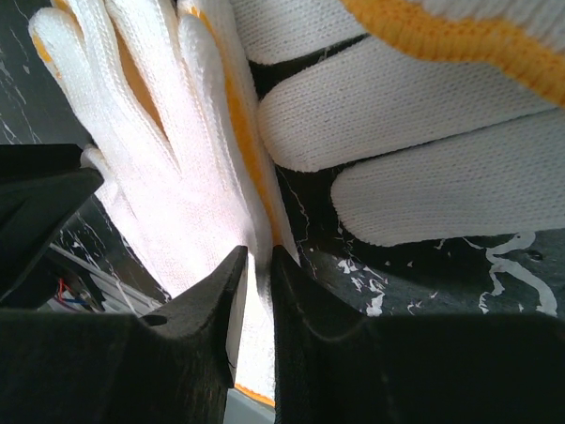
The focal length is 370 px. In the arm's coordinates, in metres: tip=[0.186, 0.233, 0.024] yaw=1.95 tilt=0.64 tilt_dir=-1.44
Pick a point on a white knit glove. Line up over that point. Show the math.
White knit glove: at (486, 174)
Spot straight below the gripper: (259, 254)
Gap right in the picture ≈ 0.062 m
Gap up in the picture ≈ 0.063 m
Picture right, in the arm's axes = (cos(yaw), sin(yaw)) = (cos(1.95), sin(1.95)) = (-0.370, 0.929)
Picture up, in the arm's axes = (-sin(yaw), cos(yaw)) = (-0.929, -0.370)
Move = gap right · picture right + gap up · picture up = 0.062 · (-0.370, 0.929) + 0.063 · (-0.929, -0.370) = (-0.081, 0.034) m
Target = tip + move = (0.186, 0.233) + (-0.081, 0.034) = (0.105, 0.267) m
Distance to move = √((-0.081)² + 0.034²) = 0.088 m
Lined up already (within 0.02 m)? 0.088 ≥ 0.02, so no
